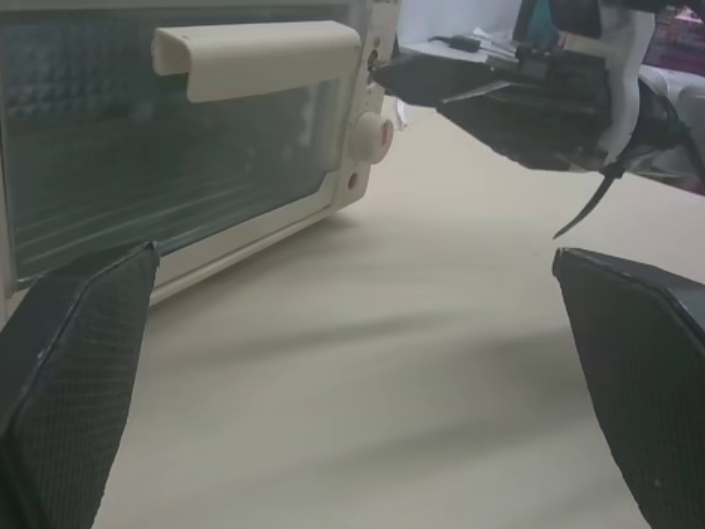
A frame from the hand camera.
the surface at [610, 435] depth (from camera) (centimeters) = 8.7
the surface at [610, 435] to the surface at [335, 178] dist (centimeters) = 32.7
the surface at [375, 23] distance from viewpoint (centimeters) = 35.5
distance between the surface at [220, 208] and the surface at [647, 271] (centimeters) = 27.3
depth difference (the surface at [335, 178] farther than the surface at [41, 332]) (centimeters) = 33.5
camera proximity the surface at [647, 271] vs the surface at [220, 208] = surface at [647, 271]
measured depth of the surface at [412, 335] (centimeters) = 34.3
